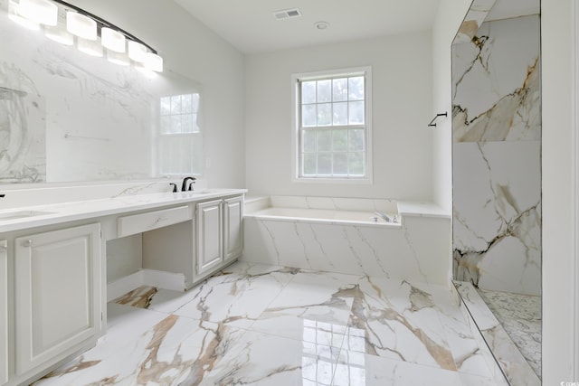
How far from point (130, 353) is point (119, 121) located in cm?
162

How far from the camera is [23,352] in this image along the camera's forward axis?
120 centimetres

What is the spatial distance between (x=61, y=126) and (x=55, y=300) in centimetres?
111

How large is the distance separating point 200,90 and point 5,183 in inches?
76.6

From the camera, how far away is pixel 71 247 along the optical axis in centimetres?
139

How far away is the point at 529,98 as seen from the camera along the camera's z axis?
6.49ft

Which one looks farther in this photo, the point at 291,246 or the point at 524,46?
the point at 291,246

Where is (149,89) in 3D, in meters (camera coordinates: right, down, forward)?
(-1.19, -0.88, 2.45)

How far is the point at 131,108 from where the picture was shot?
2.30 metres

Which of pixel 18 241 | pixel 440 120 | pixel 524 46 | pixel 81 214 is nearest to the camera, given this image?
pixel 18 241

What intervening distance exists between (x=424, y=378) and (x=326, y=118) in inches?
124

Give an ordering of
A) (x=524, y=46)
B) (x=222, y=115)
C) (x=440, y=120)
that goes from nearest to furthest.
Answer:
1. (x=524, y=46)
2. (x=440, y=120)
3. (x=222, y=115)

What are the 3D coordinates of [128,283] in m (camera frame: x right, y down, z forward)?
(-1.28, 0.72, 2.29)

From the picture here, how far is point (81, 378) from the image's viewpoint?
1.33 m

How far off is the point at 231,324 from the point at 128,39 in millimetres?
2246

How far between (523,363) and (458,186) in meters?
1.24

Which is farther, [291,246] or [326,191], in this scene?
[326,191]

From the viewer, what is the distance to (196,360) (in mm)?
1456

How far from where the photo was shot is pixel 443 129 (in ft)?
8.81

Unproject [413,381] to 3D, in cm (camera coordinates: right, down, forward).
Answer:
(57, 86, 131)

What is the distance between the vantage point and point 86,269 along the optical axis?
146cm

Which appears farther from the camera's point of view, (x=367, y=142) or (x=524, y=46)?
(x=367, y=142)

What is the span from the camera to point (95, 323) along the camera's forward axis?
1514 millimetres
